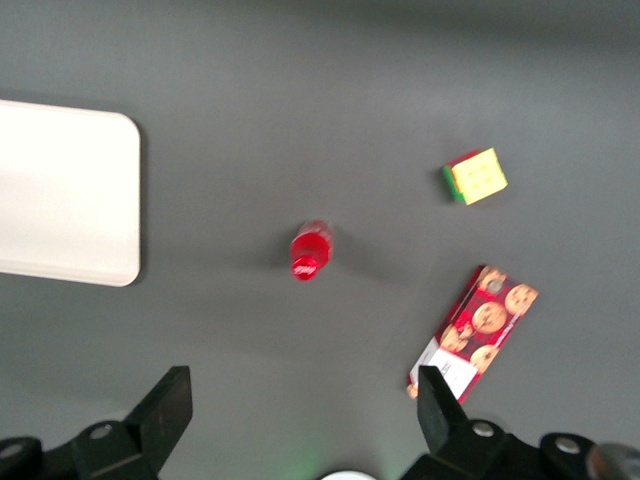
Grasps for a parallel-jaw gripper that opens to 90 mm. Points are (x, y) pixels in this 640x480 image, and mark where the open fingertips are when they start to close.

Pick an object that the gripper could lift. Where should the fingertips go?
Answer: [[443, 188], [499, 164]]

